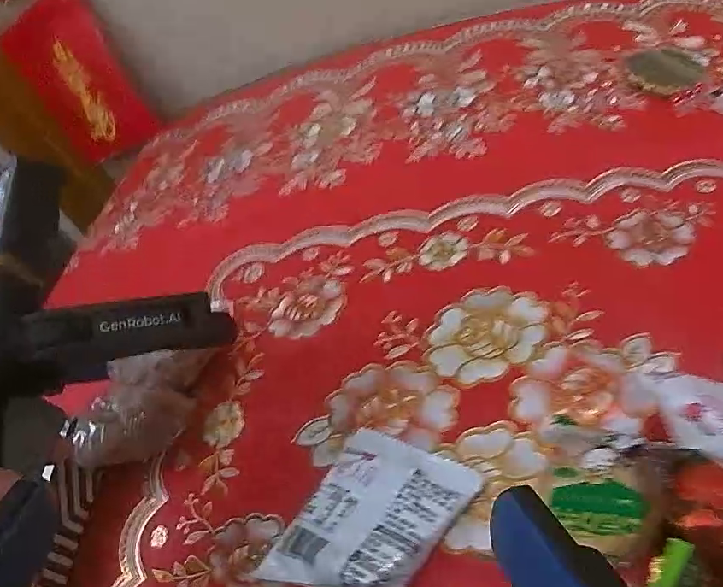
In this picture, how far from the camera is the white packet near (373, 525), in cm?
18.7cm

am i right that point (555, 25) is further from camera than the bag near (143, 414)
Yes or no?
Yes

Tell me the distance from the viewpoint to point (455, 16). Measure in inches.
20.5in

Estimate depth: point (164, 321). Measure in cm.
20.7cm

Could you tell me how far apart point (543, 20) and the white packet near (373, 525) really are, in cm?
47.9cm

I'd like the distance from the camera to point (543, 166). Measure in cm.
31.4cm

